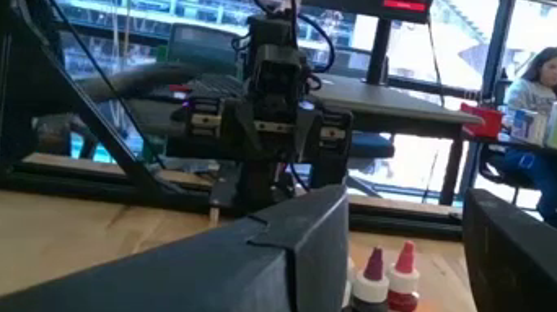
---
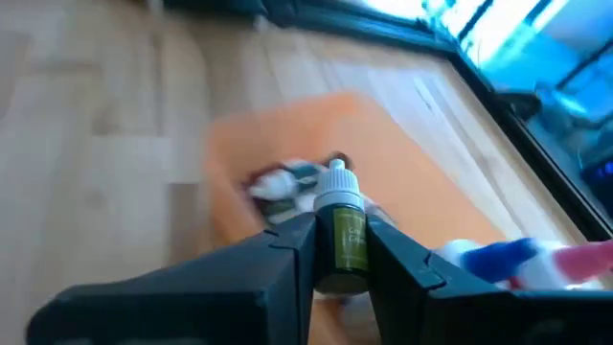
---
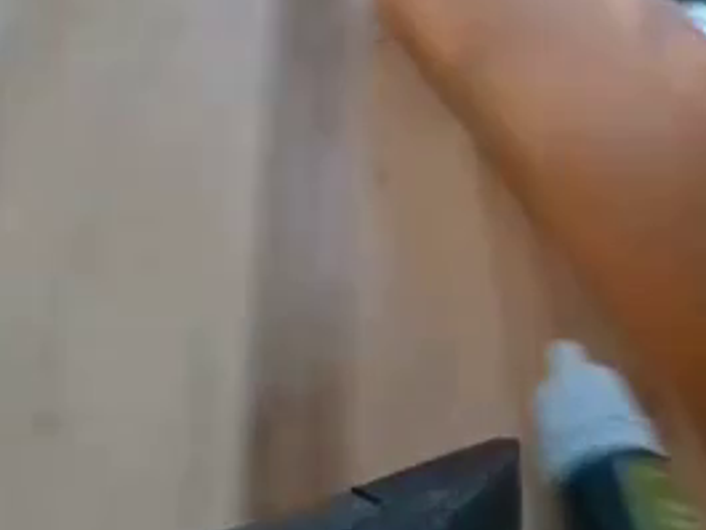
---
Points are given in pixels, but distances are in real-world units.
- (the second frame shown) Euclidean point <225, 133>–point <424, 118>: 23 cm
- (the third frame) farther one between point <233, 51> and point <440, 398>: Point <233, 51>
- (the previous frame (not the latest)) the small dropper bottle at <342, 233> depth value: 9 cm
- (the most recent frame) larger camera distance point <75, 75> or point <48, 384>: Point <75, 75>
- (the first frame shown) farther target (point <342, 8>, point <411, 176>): Point <411, 176>
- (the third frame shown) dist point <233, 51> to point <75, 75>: 3 cm
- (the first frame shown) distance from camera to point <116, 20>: 343 cm
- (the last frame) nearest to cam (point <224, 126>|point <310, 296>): Point <310, 296>
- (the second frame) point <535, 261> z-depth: 13 cm
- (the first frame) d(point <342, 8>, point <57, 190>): 82 cm
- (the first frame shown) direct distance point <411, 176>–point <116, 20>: 207 cm
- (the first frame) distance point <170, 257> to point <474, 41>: 369 cm
